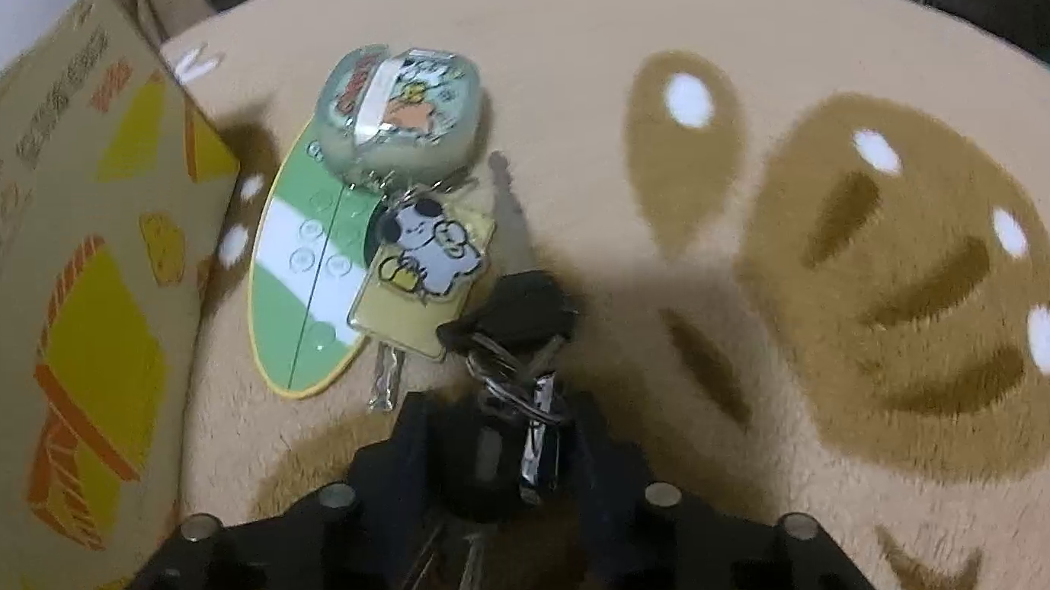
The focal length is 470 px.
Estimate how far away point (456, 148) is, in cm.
14.9
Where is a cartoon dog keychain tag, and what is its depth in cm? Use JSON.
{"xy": [429, 239], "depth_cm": 13.8}
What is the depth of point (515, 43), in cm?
20.0
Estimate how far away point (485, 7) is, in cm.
22.3
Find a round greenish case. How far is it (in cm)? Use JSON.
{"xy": [399, 119], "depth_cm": 14.7}
